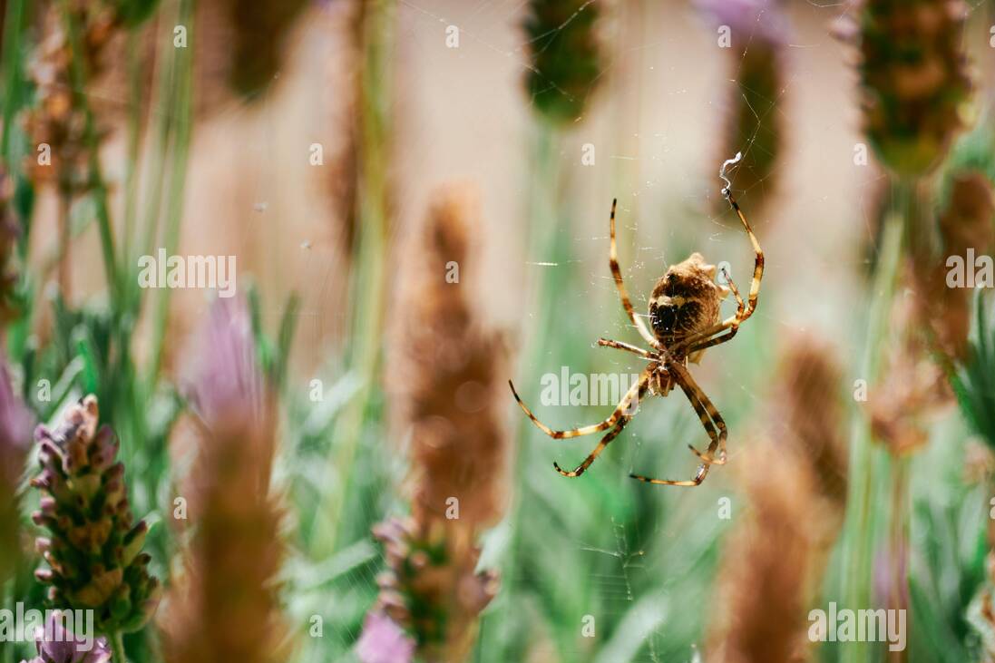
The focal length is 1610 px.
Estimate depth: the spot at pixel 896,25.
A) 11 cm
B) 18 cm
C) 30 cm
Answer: B
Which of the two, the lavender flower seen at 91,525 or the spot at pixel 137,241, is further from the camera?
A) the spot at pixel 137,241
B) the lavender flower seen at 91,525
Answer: A
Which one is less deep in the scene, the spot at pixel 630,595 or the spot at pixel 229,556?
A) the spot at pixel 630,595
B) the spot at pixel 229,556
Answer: B
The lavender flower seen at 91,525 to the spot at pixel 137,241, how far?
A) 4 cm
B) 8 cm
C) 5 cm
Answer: B
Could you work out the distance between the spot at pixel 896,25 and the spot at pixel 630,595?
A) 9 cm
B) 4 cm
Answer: A
